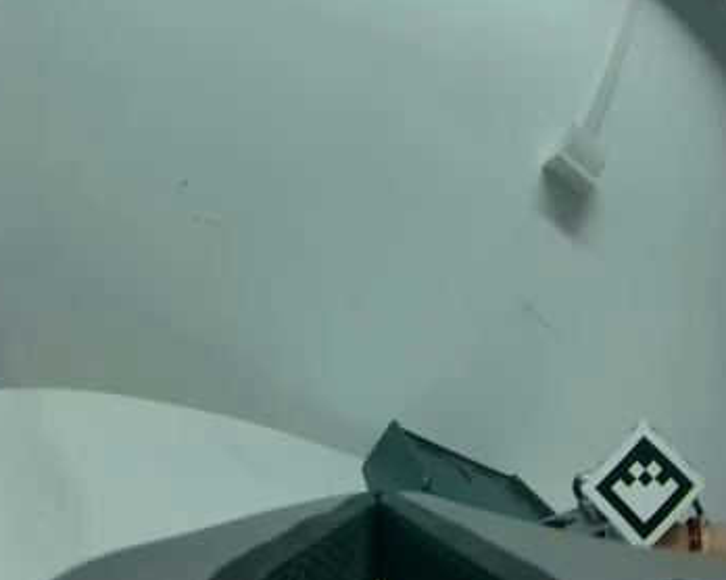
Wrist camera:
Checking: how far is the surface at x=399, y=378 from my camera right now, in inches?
17.6 inches

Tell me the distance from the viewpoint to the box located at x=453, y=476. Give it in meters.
0.319 meters

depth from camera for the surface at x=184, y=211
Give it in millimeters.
457 millimeters

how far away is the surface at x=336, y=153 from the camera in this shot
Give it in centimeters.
46.8 centimeters

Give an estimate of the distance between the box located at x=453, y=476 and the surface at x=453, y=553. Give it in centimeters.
31.3 centimeters

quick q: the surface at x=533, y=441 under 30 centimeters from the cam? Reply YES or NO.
NO

